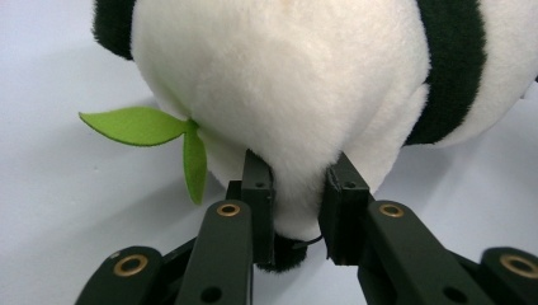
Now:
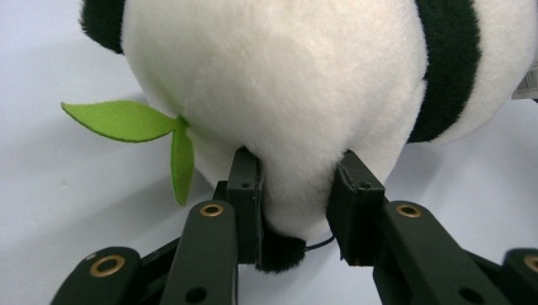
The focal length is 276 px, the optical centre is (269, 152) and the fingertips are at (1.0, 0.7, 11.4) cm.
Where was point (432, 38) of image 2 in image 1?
[434, 42]
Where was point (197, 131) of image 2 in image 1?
[207, 132]
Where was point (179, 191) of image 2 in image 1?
[193, 191]
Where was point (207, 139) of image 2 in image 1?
[217, 139]
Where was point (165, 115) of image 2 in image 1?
[176, 117]
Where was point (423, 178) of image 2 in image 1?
[431, 181]
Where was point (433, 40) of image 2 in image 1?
[436, 43]
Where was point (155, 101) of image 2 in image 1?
[166, 104]
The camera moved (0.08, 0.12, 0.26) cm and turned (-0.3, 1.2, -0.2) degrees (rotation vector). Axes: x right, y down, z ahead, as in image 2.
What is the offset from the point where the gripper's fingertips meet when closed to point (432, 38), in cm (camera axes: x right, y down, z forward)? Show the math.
In image 1: (434, 42)
Lens distortion: small
With the camera's turn undone = (434, 42) rotated by (0.3, -1.2, 0.2) degrees = (427, 42)
Disparity in x = 427 - 432 = -5 px, too small to triangulate
Depth by eye ~ 11.9 cm
Right of the camera = (x - centre x) * depth / focal length = (432 - 269) * 11.9 / 276 = 7.0 cm
Down from the camera = (y - centre y) * depth / focal length = (38 - 152) * 11.9 / 276 = -4.9 cm
From the fingertips = (right, down, depth) - fingertips = (7.0, -4.9, 11.9) - (1.0, 0.7, 11.4) = (6.0, -5.6, 0.5) cm
Between the fingers? no
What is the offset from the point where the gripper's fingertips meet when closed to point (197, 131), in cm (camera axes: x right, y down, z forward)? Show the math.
In image 1: (207, 132)
Lens distortion: small
With the camera's turn undone = (207, 132) rotated by (0.3, -1.2, 0.2) degrees = (201, 130)
Disparity in x = 201 - 197 = 4 px, too small to triangulate
Depth by eye ~ 10.4 cm
Right of the camera = (x - centre x) * depth / focal length = (197 - 269) * 10.4 / 276 = -2.7 cm
Down from the camera = (y - centre y) * depth / focal length = (131 - 152) * 10.4 / 276 = -0.8 cm
From the fingertips = (right, down, depth) - fingertips = (-2.7, -0.8, 10.4) - (1.0, 0.7, 11.4) = (-3.7, -1.5, -1.0) cm
Between the fingers? maybe
